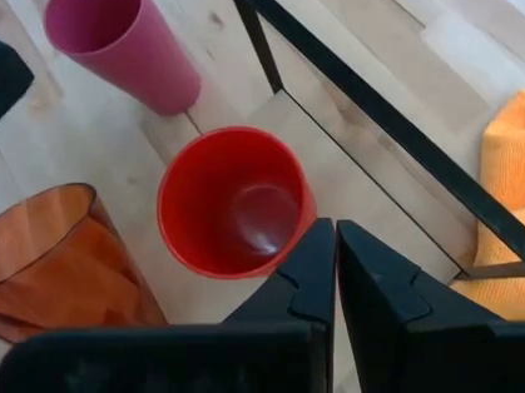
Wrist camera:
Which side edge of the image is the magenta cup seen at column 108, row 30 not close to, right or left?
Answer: right
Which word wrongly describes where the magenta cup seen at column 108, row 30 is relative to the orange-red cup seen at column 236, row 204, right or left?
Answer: right
